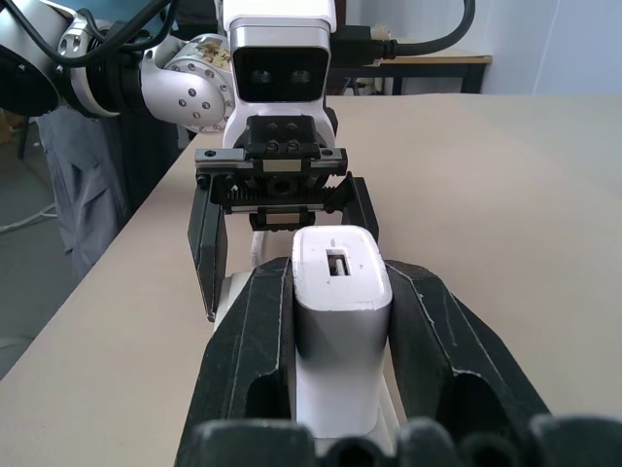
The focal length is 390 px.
**Question:** Give the depth of pixel x=434, y=306 relative to the camera. [mm] Format: JSON
**Answer:** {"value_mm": 71}

**Question:** Give the depth of pixel x=380, y=52 relative to the camera. [mm] Format: JSON
**Answer:** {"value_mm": 183}

**Question:** What depth does the camera see pixel x=148, y=108 at in mm? Format: JSON
**Answer:** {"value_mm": 294}

**Question:** Give me the depth of pixel x=293, y=369. [mm] Format: JSON
**Answer:** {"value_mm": 72}

**Question:** I need the actual distance from pixel x=326, y=329 to pixel x=231, y=144, not the on-screen one. [mm] Format: JSON
**Answer:** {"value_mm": 148}

